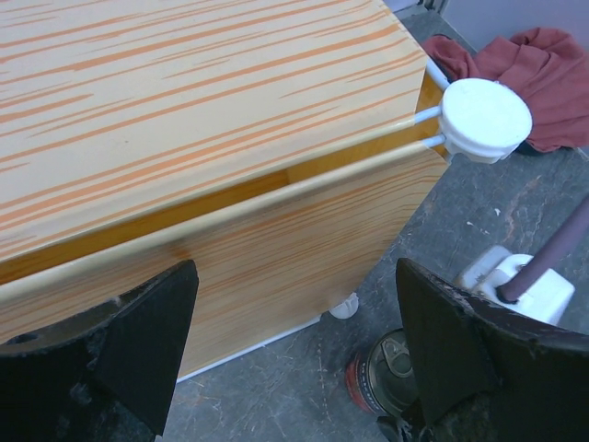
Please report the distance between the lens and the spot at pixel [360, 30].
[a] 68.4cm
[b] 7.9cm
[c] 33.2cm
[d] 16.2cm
[d] 16.2cm

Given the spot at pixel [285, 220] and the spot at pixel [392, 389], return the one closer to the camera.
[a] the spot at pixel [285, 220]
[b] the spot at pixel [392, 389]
[a] the spot at pixel [285, 220]

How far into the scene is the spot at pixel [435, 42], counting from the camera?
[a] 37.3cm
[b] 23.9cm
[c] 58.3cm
[c] 58.3cm

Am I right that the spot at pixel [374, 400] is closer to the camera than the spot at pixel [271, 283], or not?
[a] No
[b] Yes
[a] No

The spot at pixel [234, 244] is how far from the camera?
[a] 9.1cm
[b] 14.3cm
[b] 14.3cm

